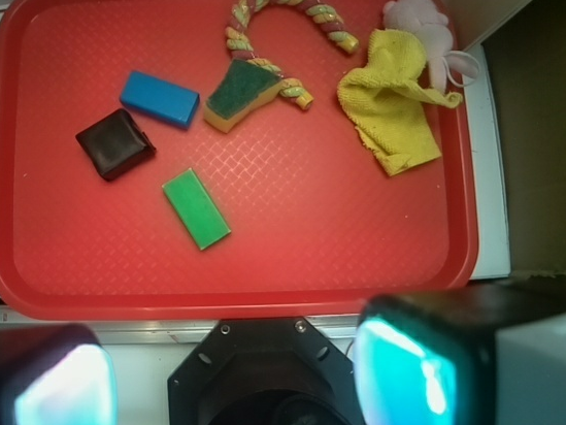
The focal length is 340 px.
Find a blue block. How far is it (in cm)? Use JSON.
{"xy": [160, 99], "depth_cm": 27.6}
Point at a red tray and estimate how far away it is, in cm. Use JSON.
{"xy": [17, 272], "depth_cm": 27.6}
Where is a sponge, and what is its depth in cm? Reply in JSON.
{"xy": [240, 93], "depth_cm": 26.2}
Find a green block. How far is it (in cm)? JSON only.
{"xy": [195, 209], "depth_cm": 26.8}
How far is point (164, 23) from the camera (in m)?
0.29
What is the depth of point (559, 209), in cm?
24.1
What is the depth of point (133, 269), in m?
0.28
